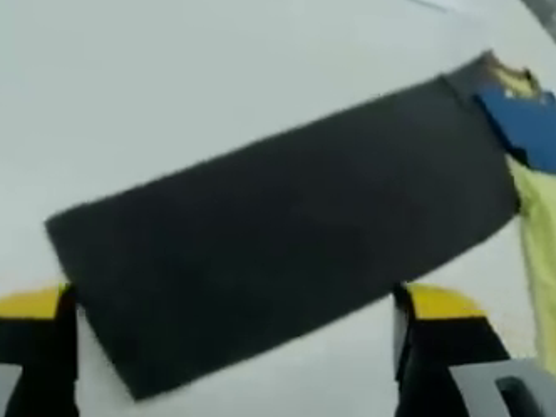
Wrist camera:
Where along the depth axis is the spot at pixel column 334, row 121, counting from the camera in cm? Answer in JSON. Answer: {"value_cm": 21.8}
Estimate the distance between the camera and the sleeve at pixel column 295, row 225. In cm, please. Answer in JSON. Answer: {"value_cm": 17.6}
How much distance separates the camera from the spot at pixel column 96, row 412 in cm? Answer in JSON. Answer: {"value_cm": 11.0}
